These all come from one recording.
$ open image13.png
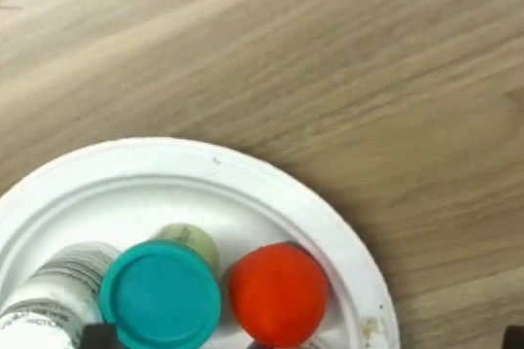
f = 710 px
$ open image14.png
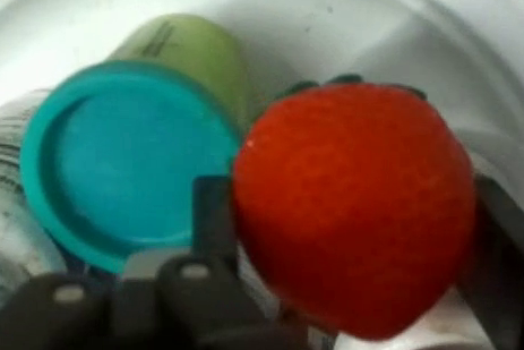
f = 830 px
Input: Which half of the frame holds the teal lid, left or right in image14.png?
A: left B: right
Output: A
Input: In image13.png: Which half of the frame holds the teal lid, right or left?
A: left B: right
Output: A
